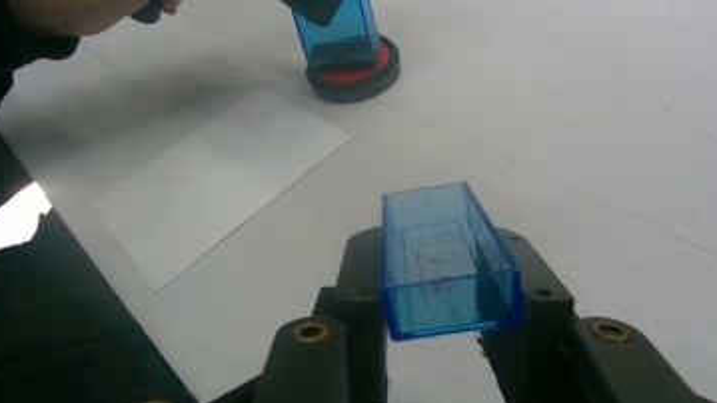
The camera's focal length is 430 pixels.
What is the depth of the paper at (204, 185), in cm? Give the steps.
True size ≈ 14.4 cm
Endpoints: (125, 247), (302, 111)
Size in pixels = √((302 - 125)² + (247 - 111)²) = 223 px
Depth = focal length × true size / size in pixels = 430 × 14.4 / 223 = 27.8 cm
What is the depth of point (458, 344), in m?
0.189
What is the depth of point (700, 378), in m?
0.164
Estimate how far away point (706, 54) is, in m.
0.268
